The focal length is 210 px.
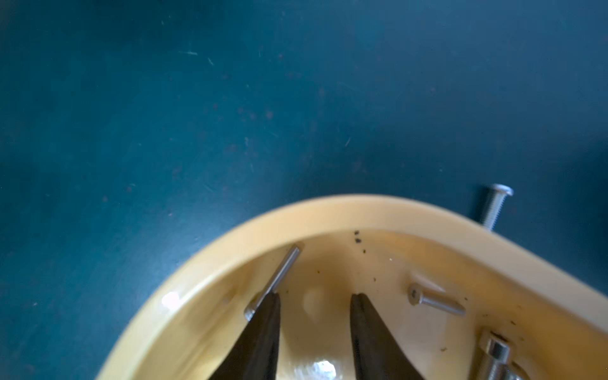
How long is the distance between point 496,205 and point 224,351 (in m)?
0.142

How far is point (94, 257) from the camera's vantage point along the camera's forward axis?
10.1cm

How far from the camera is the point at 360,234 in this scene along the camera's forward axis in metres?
0.098

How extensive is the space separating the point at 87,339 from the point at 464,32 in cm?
23.2

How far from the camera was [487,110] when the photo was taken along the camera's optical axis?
0.108 metres

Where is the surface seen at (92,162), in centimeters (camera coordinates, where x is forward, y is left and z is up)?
(10.2, 10.4, 1.1)

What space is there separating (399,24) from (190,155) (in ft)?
0.398

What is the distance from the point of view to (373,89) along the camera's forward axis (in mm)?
107

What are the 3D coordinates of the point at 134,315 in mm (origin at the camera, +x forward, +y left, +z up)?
(101, 83, -57)

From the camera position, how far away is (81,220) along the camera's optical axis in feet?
0.333

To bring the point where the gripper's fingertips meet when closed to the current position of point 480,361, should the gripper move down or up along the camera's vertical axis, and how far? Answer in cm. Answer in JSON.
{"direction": "down", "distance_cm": 2.7}

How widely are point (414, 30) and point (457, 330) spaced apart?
13.9 centimetres

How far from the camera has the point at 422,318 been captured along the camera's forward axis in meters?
0.100

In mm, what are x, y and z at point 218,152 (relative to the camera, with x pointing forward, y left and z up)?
(104, 44, 15)

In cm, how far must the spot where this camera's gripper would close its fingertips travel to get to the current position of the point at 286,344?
2.1

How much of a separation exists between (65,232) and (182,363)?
0.081 m

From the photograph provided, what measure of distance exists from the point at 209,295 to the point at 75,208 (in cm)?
8.1

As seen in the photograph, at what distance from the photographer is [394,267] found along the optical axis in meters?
0.099

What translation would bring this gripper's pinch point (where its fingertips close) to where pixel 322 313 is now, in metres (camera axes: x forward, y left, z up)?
(0.004, -0.006, -0.004)

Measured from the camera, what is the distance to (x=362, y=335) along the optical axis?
7.4 cm

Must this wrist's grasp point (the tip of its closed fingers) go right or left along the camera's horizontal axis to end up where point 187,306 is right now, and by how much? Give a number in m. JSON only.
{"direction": "left", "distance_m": 0.044}

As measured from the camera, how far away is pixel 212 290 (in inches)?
3.24
